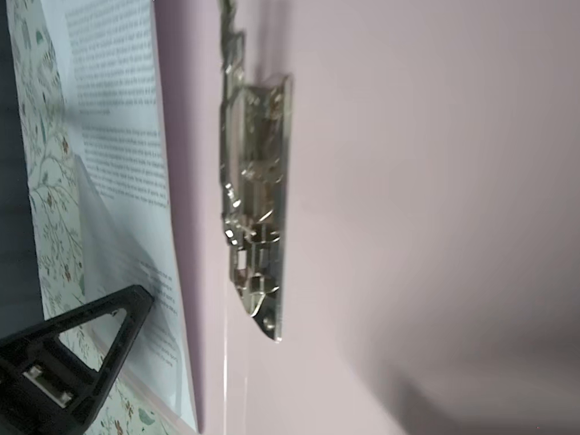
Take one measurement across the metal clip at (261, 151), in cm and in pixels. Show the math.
True span ≈ 2.3 cm
Opposite edges: (220, 152), (287, 151)
Span in pixels = sqrt((287 - 220)^2 + (152 - 151)^2) = 67 px
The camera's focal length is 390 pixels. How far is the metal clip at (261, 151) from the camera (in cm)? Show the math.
Depth = focal length * true span / span in pixels = 390 * 2.3 / 67 = 13.4 cm
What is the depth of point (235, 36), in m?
0.121
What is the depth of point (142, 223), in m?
0.253
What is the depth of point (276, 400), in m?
0.173
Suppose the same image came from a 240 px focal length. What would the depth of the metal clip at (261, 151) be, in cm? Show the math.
Depth = focal length * true span / span in pixels = 240 * 2.3 / 67 = 8.2 cm
